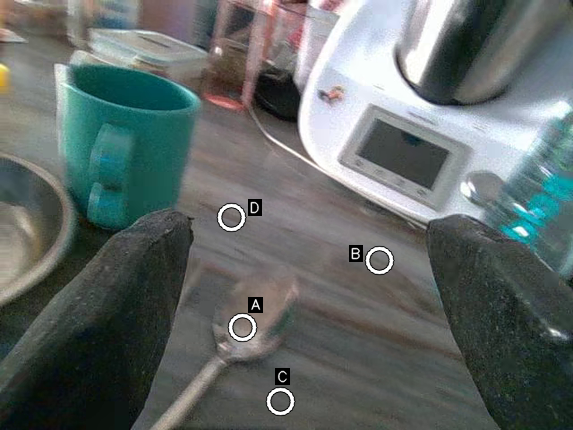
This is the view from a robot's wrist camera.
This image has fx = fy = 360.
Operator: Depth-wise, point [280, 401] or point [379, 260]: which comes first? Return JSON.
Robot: {"answer": "point [280, 401]"}
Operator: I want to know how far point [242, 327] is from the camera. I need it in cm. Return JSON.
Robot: {"answer_cm": 20.5}
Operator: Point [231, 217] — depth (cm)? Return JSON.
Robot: {"answer_cm": 30.6}
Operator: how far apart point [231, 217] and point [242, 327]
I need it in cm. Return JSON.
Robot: {"answer_cm": 12.0}
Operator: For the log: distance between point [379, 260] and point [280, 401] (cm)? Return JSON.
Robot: {"answer_cm": 17.2}
